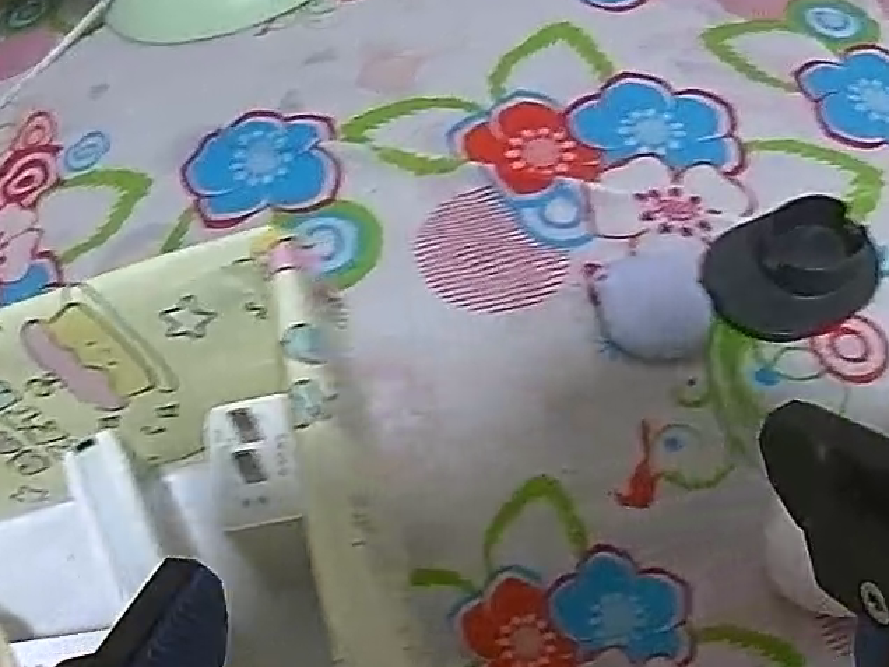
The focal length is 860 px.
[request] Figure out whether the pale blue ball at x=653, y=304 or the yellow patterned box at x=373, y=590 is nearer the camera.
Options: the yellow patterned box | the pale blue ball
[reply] the yellow patterned box
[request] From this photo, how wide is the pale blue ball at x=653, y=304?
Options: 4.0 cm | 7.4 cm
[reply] 4.0 cm
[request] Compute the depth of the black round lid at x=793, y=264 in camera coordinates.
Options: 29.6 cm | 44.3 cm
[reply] 29.6 cm
